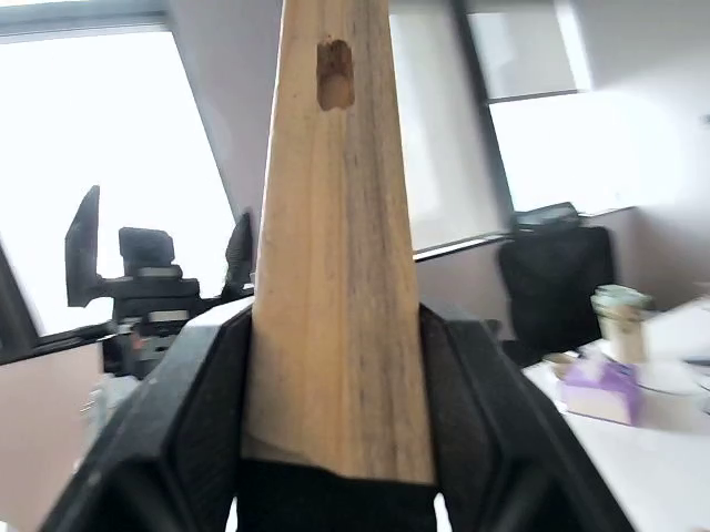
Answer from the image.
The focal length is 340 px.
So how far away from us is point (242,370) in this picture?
about 0.076 m

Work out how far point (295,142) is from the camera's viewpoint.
about 0.093 m

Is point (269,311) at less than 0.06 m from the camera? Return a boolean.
false

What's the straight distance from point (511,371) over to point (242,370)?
about 0.057 m

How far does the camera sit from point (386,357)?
about 0.075 m

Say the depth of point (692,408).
about 0.548 m

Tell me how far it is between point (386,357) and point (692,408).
about 0.760 m

